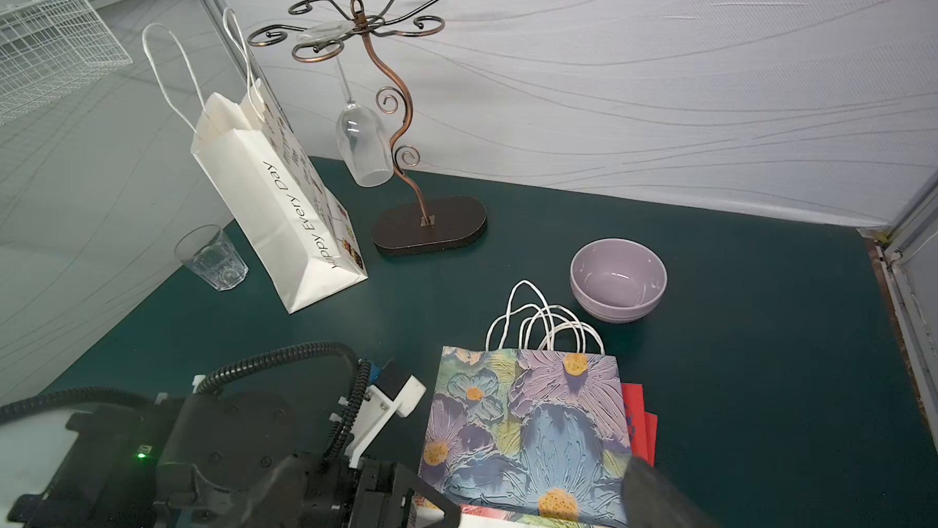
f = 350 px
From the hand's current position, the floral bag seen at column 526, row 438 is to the right.
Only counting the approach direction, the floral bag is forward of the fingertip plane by 0.20 meters.
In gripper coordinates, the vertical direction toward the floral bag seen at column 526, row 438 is down.
